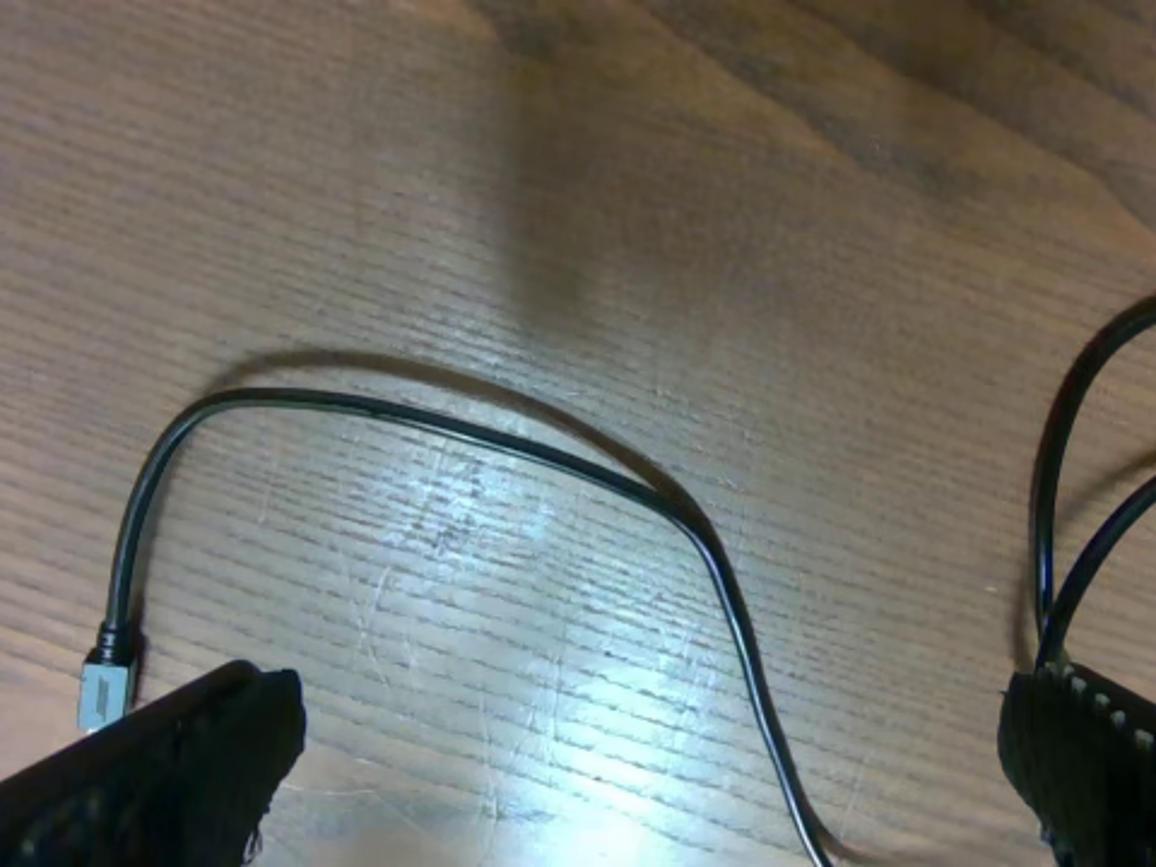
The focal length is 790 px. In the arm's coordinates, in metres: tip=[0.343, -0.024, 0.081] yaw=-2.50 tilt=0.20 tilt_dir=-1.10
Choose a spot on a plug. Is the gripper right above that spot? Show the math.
Plug: pixel (102, 694)
Spot straight below the gripper: (640, 477)
Gap right in the picture ≈ -0.135 m
Gap up in the picture ≈ -0.056 m
Picture right, in the arm's axes = (cos(yaw), sin(yaw)) = (cos(-2.50), sin(-2.50)) = (-0.801, -0.598)
Picture up, in the arm's axes = (-sin(yaw), cos(yaw)) = (0.598, -0.801)
Move = gap right × picture right + gap up × picture up = -0.135 × (-0.801, -0.598) + (-0.056) × (0.598, -0.801) = (0.075, 0.126) m
New position = tip + move = (0.343, -0.024) + (0.075, 0.126) = (0.418, 0.102) m
Length of the move = √(0.075² + 0.126²) = 0.147 m
Lined up (within 0.02 m)? 0.147 ≥ 0.02, so no
